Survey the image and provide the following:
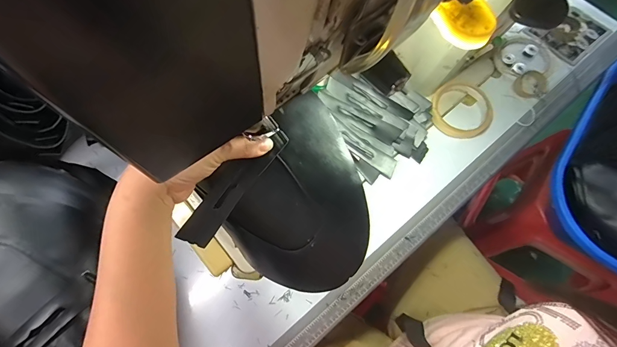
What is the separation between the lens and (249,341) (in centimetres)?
41.3

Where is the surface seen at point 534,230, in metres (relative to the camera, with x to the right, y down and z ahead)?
(0.499, 0.126, 0.751)

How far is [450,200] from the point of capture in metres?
0.486

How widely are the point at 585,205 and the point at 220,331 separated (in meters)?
0.608

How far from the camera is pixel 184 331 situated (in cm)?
41.8

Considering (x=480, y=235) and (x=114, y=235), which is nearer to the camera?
(x=114, y=235)

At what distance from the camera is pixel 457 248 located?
0.587 metres

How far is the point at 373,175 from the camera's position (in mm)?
492

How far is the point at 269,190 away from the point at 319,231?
0.060 m

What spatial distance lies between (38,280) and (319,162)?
282 mm

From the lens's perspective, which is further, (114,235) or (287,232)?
(287,232)

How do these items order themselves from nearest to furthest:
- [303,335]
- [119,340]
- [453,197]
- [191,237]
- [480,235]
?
[119,340] < [191,237] < [303,335] < [453,197] < [480,235]

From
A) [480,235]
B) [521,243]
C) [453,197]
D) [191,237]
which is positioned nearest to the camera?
[191,237]

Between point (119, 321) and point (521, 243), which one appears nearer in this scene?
point (119, 321)

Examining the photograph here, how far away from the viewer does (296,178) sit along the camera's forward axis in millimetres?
304

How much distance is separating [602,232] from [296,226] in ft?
1.809

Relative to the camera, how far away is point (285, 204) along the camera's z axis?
1.027 feet

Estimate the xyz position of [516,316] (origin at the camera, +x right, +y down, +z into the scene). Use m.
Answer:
(0.181, 0.125, 0.297)

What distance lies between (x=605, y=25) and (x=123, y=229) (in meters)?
0.769

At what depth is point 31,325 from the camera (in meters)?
0.304

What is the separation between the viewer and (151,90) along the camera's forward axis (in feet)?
0.387

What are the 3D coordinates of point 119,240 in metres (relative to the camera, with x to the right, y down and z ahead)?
(-0.132, 0.047, 0.238)

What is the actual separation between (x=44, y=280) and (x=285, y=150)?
254 mm
